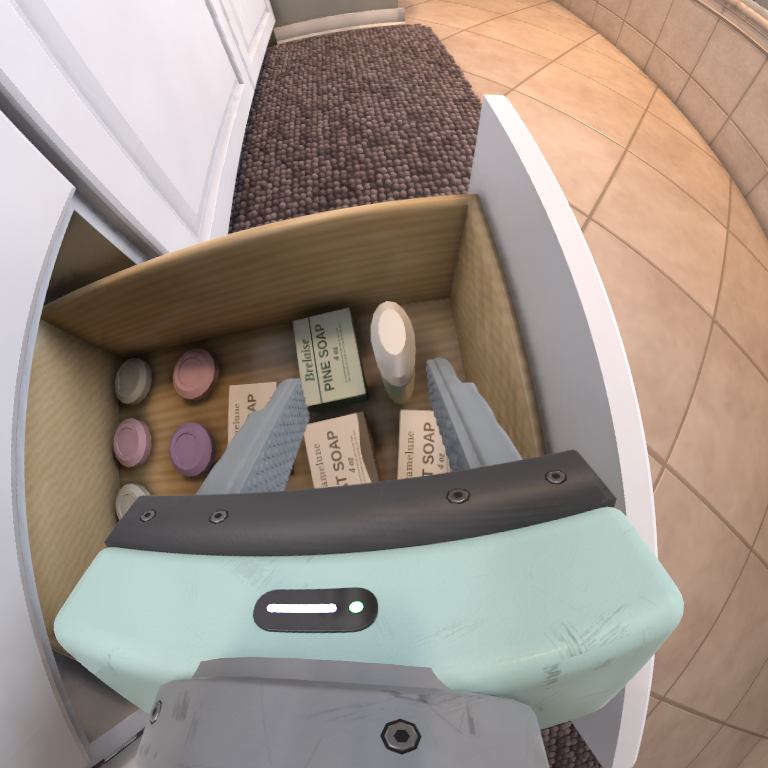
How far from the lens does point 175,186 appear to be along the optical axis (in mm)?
302

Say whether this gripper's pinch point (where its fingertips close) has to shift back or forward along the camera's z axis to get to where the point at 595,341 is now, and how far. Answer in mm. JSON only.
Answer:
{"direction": "back", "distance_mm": 60}

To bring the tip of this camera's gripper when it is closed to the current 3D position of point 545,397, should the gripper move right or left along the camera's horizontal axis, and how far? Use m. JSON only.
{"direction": "right", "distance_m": 0.097}

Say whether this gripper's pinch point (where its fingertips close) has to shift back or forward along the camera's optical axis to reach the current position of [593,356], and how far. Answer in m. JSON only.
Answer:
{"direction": "back", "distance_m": 0.058}

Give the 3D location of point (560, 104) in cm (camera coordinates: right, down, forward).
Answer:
(42.6, -67.4, 61.4)

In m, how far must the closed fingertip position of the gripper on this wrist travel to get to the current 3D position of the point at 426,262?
0.17

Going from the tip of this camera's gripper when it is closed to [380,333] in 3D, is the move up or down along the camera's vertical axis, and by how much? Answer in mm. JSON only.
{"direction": "up", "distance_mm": 37}

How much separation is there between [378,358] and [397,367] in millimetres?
16

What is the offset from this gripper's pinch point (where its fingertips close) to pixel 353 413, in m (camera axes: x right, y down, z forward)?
(-0.020, 0.026, 0.167)

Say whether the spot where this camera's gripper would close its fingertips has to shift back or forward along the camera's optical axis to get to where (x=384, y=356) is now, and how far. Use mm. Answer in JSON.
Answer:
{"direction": "forward", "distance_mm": 57}

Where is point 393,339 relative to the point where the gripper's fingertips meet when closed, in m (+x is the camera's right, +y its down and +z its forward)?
(0.016, -0.033, 0.055)

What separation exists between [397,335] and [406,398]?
0.10m

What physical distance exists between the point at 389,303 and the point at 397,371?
5.1 centimetres

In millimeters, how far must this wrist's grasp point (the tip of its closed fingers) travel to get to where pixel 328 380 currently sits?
149

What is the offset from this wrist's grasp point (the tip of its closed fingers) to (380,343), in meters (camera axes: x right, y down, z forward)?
(0.007, -0.030, 0.056)

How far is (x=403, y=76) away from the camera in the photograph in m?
0.65

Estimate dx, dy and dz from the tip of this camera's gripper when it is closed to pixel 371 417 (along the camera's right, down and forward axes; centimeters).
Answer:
(-0.3, 2.9, 16.5)

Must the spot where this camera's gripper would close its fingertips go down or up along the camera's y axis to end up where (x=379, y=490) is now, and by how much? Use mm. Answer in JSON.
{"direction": "down", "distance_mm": 19}

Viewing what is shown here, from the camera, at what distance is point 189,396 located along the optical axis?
1.151ft

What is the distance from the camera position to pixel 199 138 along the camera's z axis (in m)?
0.34
